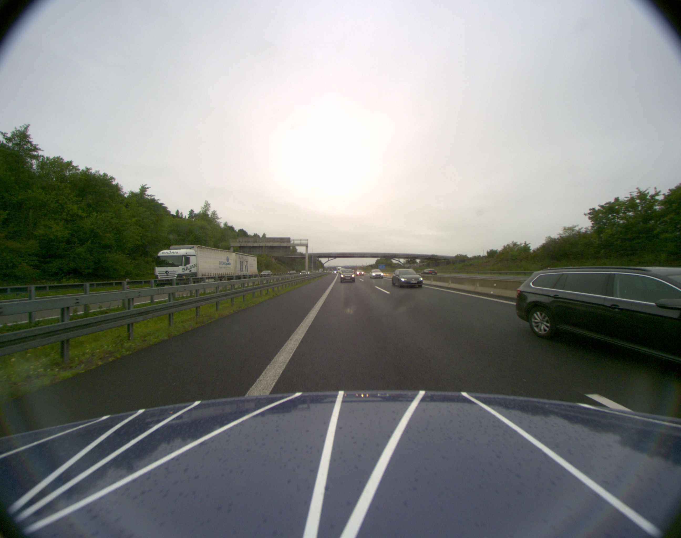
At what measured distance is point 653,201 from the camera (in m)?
26.2

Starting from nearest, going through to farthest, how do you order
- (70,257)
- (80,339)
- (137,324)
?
(80,339)
(137,324)
(70,257)

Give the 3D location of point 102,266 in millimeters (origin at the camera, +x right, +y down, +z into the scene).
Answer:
(-24887, -506, 24839)

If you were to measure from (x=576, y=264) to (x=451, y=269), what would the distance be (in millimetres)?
35357

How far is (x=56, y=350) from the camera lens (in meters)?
3.93

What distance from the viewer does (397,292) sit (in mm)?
16170

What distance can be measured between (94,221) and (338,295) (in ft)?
88.9

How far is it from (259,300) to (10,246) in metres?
21.0

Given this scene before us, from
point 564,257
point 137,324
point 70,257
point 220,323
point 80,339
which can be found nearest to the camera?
point 80,339

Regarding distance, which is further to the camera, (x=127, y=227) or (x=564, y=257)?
(x=564, y=257)

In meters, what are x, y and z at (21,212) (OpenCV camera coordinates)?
(-31.11, -5.75, 23.26)

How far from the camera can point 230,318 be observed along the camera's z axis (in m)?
9.04

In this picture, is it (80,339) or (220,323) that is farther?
(220,323)

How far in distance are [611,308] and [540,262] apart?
46526 millimetres

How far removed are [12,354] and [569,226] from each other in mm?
55213

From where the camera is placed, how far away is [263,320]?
8.23 m

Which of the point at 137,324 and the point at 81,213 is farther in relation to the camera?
the point at 81,213

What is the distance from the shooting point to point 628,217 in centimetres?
2799

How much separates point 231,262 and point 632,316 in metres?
32.2

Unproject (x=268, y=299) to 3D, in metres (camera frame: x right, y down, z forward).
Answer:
(-4.31, 1.63, 14.04)

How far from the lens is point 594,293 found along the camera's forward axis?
205 inches

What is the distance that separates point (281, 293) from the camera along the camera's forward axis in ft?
55.8

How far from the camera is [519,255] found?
46750 mm
